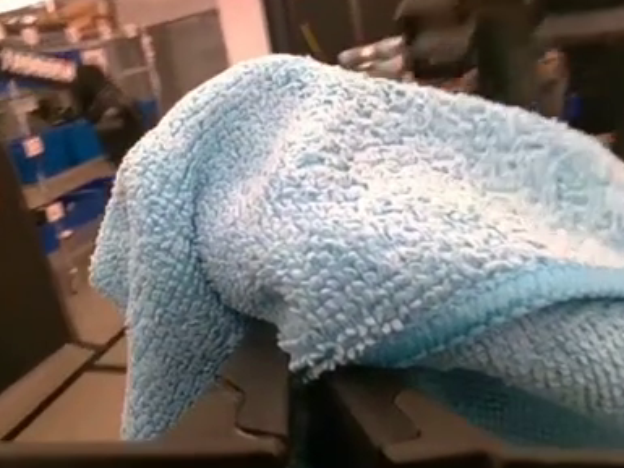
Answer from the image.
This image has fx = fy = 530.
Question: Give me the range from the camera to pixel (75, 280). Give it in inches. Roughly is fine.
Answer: Pixel (75, 280) sits about 140 in away.

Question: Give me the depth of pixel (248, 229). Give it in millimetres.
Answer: The camera is 89 mm from pixel (248, 229).

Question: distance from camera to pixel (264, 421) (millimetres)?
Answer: Close to 62 mm.

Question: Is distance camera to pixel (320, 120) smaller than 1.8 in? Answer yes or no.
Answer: no

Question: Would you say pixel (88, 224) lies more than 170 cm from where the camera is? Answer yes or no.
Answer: yes

